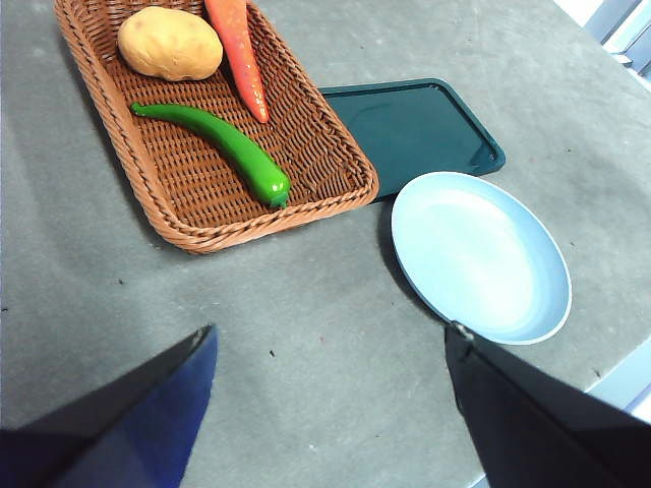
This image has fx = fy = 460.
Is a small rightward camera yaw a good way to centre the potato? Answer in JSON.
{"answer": "no"}
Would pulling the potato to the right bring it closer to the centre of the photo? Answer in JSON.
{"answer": "yes"}
